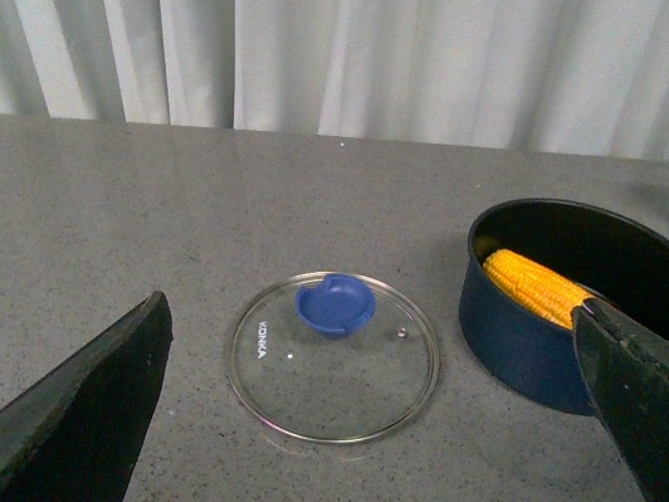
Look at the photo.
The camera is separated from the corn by three hundred seventy-seven millimetres.
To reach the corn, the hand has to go right.
